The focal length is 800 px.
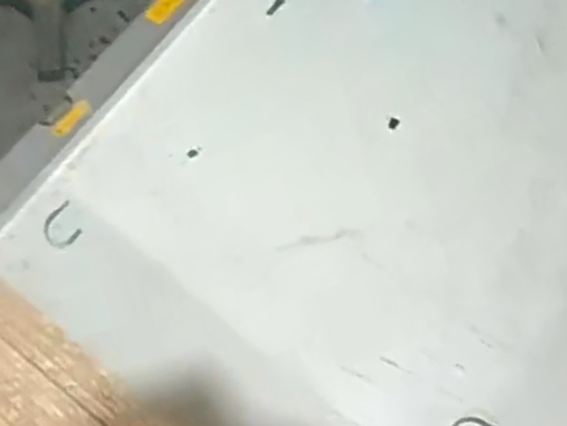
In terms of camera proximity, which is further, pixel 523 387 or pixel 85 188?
pixel 85 188

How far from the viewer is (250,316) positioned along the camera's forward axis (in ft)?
2.79

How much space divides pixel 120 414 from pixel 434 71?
0.60 metres

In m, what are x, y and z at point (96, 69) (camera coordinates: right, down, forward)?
(-0.224, -0.170, 0.961)

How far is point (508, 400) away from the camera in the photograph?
801 millimetres

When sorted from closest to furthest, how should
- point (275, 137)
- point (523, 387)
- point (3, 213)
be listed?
point (523, 387), point (3, 213), point (275, 137)

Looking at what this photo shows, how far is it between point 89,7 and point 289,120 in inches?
50.24

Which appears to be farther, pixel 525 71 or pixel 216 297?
pixel 525 71

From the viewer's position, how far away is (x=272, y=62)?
1.04 meters

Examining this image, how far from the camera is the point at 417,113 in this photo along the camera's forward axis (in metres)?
1.00

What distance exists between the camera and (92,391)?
0.67 m

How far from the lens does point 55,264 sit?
0.87 metres

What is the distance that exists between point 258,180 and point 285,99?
0.417 ft

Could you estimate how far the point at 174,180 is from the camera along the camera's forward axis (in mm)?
928

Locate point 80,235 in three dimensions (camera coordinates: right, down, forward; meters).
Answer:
(-0.223, 0.025, 0.875)

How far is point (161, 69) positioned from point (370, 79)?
0.861 ft

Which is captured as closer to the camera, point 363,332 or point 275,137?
point 363,332

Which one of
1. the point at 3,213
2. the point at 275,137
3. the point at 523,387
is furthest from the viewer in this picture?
the point at 275,137

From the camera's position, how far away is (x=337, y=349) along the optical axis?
2.763 feet

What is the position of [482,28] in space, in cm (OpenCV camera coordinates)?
(25.7, -23.8, 106.7)

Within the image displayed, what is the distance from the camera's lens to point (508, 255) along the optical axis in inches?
35.24

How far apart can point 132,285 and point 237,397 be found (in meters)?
0.17

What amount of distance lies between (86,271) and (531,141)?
0.54 meters
